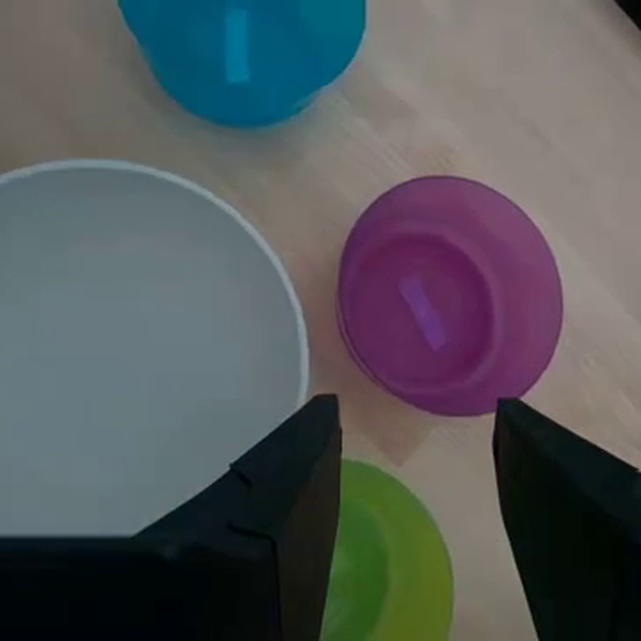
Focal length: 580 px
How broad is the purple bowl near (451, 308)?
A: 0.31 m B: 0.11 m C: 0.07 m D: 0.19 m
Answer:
B
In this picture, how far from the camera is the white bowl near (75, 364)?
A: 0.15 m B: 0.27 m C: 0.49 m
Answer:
B
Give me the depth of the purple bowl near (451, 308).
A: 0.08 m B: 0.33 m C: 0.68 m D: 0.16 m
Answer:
B
